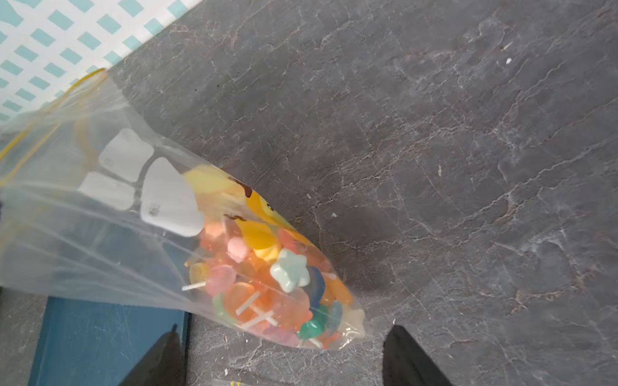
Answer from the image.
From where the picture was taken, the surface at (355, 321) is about 23.2 cm away.
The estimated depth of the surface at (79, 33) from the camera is 52.0 cm.
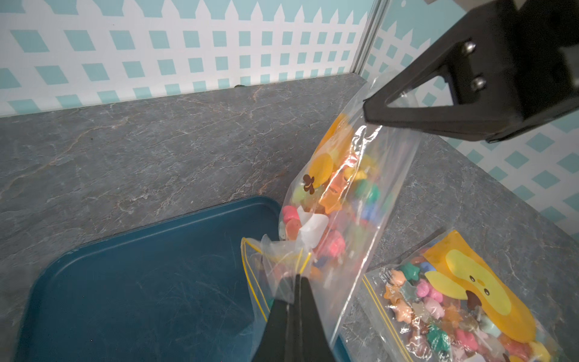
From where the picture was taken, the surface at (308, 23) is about 54.6 cm away.
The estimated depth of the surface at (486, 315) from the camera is 24.9 cm.
